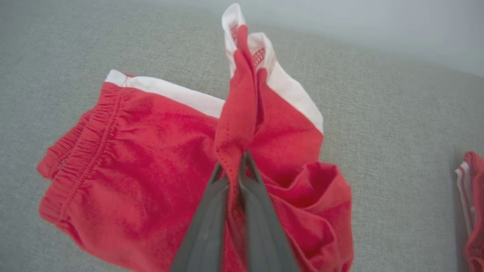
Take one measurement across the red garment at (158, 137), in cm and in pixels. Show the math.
Actual size ≈ 23.3 cm
Edge pixels: (60, 138), (322, 137)
Apparent size = √((322 - 60)² + (138 - 137)²) = 262 px
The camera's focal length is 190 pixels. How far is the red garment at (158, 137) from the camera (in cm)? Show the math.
Depth = focal length · actual size / apparent size = 190 · 23.3 / 262 = 16.9 cm
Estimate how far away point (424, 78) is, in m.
0.23
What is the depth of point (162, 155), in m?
0.16
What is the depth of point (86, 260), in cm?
14.8
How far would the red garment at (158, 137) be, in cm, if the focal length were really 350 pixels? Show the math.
Depth = focal length · actual size / apparent size = 350 · 23.3 / 262 = 31.1 cm
